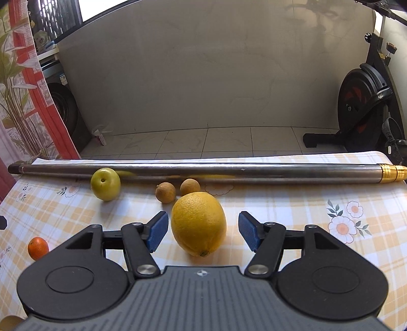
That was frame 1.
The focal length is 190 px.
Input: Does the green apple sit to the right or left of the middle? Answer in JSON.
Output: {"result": "left"}
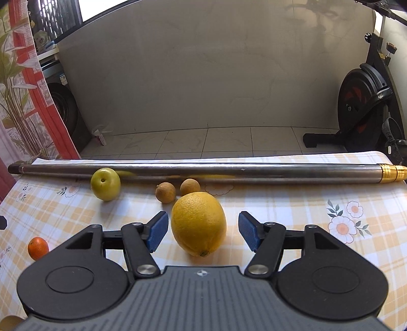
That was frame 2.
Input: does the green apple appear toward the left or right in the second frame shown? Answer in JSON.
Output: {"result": "left"}
